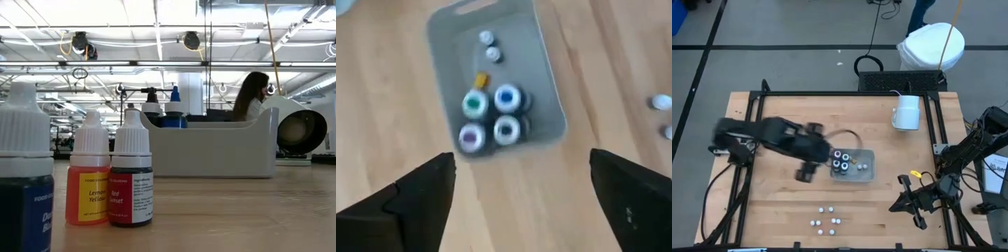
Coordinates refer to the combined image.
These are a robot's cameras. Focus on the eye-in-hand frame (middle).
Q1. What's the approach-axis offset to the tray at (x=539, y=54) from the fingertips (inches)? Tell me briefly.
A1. About 10.5 inches along the axis.

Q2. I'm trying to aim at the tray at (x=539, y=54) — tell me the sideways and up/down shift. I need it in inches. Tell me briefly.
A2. Roughly 1.9 inches right and 0.4 inches up.

